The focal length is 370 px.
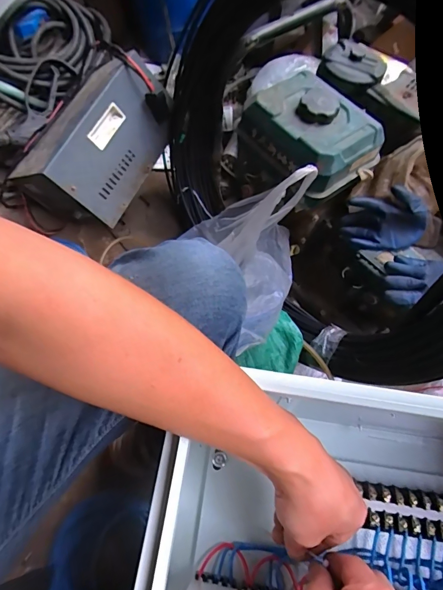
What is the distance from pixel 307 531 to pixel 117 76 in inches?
29.67

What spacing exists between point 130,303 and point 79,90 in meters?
0.750

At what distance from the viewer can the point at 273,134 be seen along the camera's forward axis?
670mm

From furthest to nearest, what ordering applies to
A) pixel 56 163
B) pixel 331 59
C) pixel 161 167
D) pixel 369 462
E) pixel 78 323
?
pixel 161 167
pixel 331 59
pixel 56 163
pixel 369 462
pixel 78 323

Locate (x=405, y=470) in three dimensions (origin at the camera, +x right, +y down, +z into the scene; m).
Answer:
(0.213, 0.204, 0.429)

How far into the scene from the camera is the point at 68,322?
0.603 feet

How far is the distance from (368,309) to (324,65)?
506mm

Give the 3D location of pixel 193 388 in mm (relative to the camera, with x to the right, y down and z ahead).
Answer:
(-17, 56, 223)

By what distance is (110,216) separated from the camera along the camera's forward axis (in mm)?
735

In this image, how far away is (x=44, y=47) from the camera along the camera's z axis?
0.855 m

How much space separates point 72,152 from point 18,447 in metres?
0.529

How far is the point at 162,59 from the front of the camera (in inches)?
43.03

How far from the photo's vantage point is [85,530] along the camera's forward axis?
58.0 centimetres

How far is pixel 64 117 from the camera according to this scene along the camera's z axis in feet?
2.438

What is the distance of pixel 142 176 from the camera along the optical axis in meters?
0.767

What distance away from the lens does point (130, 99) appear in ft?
2.305

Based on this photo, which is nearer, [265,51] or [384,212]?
[384,212]

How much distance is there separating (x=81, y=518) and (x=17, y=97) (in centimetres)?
89.1

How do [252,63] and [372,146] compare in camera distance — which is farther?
[252,63]

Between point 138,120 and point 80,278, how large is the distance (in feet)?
2.103

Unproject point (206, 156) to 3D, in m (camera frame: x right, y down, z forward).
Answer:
(-0.031, -0.288, 0.769)

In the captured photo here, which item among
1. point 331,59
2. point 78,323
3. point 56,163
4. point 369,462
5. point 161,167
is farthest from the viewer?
point 161,167

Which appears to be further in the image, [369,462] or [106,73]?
[106,73]
